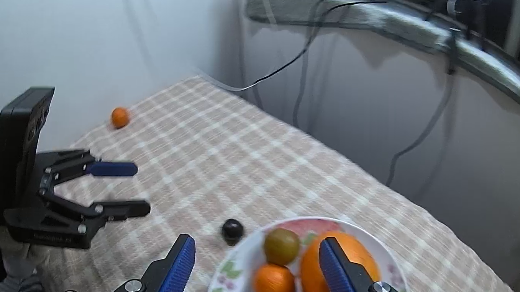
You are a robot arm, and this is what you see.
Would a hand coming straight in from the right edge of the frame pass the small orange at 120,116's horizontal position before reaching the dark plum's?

no

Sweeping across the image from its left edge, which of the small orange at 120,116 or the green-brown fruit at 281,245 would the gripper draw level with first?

the small orange

